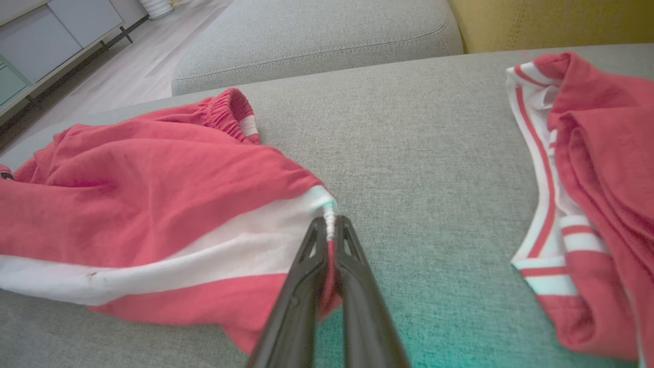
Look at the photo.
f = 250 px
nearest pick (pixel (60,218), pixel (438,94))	pixel (60,218)
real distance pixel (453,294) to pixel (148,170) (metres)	0.150
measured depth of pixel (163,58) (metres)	1.673
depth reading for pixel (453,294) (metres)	0.108
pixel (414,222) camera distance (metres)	0.131
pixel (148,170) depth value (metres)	0.118
